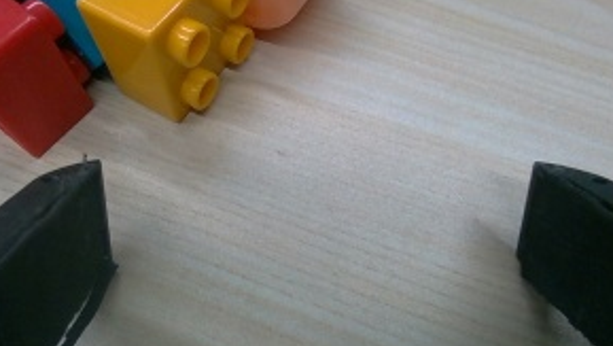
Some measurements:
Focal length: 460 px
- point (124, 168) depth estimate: 10.7 centimetres
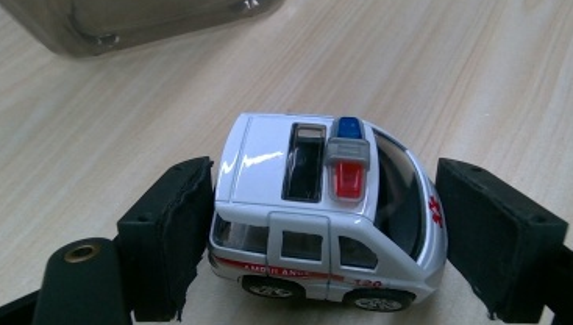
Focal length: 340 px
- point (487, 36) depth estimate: 15.9 centimetres
